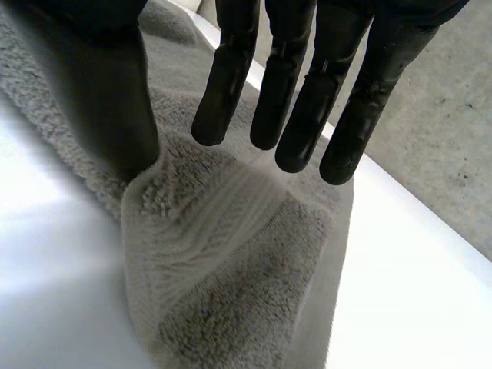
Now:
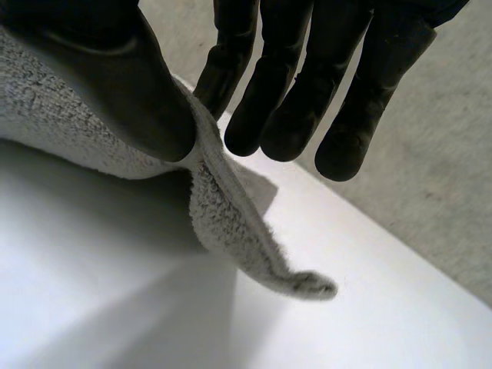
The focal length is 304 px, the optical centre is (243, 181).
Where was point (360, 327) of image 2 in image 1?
out of view
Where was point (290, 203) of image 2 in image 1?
[415, 241]
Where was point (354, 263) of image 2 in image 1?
out of view
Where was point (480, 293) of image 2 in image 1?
out of view
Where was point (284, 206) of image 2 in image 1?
[410, 245]
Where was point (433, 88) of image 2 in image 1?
out of view
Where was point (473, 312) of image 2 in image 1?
out of view
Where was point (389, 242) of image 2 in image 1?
out of view
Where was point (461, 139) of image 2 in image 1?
out of view
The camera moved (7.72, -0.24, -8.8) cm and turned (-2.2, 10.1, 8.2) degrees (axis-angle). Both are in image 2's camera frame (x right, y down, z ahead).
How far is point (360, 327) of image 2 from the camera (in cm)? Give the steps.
In image 1: out of view, so can't triangulate
Depth ≈ 32.9 cm
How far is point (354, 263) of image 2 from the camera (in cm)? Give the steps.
In image 1: out of view, so can't triangulate
Depth ≈ 44.3 cm
